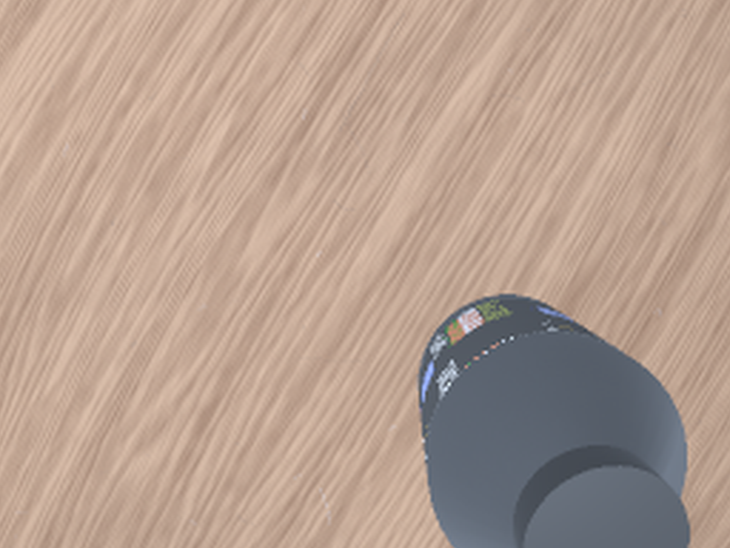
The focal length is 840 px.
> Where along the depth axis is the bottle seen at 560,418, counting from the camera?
That's 157 mm.
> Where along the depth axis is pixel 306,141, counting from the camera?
That's 274 mm.
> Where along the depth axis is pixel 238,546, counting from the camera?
That's 286 mm.
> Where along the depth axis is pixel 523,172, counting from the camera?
That's 272 mm.
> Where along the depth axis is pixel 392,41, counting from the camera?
That's 270 mm.
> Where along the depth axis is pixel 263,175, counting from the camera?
That's 276 mm.
